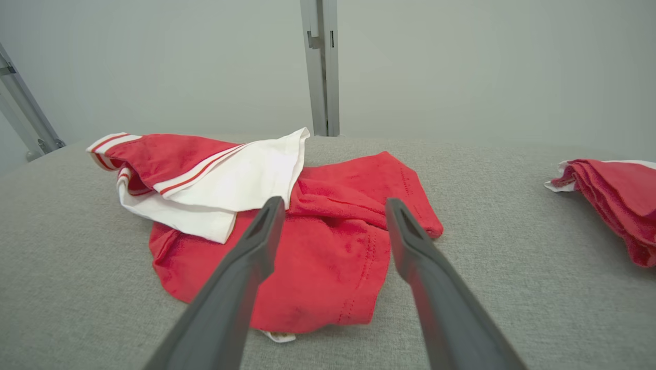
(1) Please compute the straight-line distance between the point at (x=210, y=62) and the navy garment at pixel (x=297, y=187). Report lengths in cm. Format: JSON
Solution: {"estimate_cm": null}
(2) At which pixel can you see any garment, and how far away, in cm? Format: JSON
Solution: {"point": [326, 241], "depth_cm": 20}
